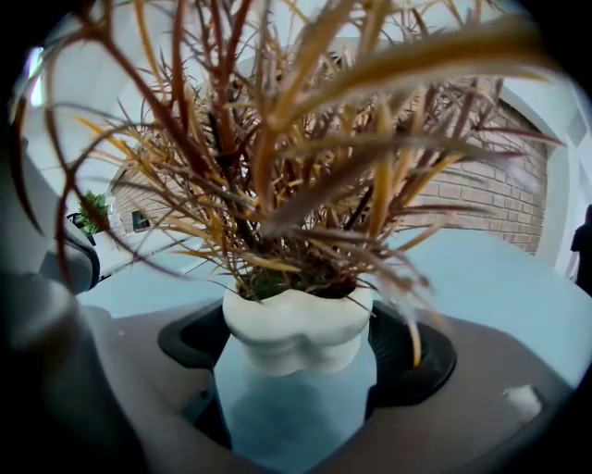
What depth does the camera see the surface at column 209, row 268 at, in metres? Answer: Roughly 0.254 metres
